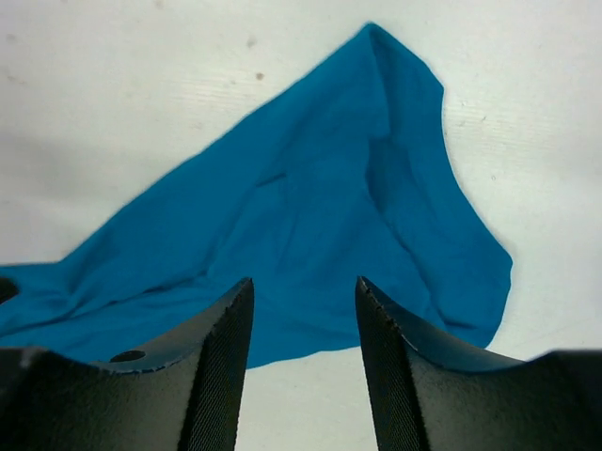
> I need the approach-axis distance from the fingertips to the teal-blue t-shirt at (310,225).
13.2 cm or so.
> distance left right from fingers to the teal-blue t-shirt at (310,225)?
It's 0.3 cm to the right.
